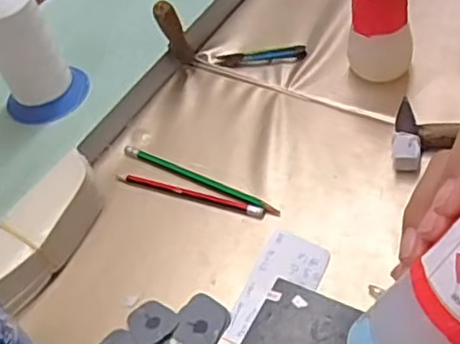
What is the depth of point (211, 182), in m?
0.582
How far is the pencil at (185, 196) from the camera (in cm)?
57.1
